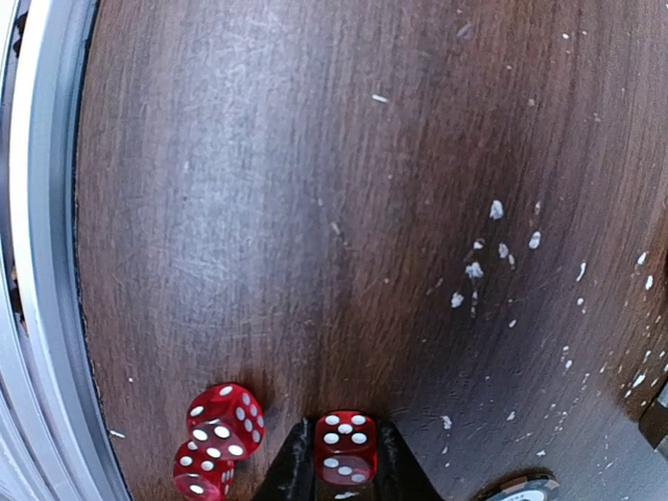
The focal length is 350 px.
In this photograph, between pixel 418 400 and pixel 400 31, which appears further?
pixel 418 400

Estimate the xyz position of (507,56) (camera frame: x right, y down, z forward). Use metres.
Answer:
(0.038, -0.043, 0.065)

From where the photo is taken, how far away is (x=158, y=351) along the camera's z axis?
0.289 ft

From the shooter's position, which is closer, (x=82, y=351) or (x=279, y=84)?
(x=279, y=84)

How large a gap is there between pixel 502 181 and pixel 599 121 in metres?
0.033

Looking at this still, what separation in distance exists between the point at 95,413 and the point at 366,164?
0.125 meters

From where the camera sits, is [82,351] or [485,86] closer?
[485,86]

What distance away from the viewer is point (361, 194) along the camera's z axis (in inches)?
2.95

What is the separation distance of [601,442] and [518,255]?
97mm

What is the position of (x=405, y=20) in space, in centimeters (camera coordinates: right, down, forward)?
(1.4, -4.9, 6.4)

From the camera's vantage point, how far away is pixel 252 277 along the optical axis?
0.081 metres

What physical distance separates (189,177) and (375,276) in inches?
1.89

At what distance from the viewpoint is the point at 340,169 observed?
0.242 ft

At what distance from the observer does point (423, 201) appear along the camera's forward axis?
7.5cm

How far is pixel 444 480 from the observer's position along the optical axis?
0.329 ft

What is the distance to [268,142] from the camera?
0.072 metres

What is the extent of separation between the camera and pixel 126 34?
0.213 feet

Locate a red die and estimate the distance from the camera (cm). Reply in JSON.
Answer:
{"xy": [344, 444], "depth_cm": 8.3}
